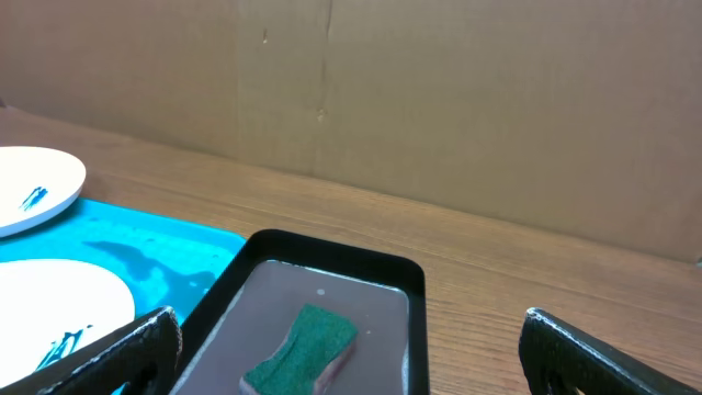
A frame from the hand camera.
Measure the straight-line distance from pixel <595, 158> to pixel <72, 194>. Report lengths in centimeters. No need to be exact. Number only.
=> 71
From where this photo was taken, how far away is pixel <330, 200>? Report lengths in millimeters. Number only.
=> 580
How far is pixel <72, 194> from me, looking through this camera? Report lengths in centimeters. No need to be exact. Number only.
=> 41
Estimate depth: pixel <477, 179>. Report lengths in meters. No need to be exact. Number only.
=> 0.59
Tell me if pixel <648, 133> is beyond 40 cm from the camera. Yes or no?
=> yes
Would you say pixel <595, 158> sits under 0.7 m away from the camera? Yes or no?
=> yes
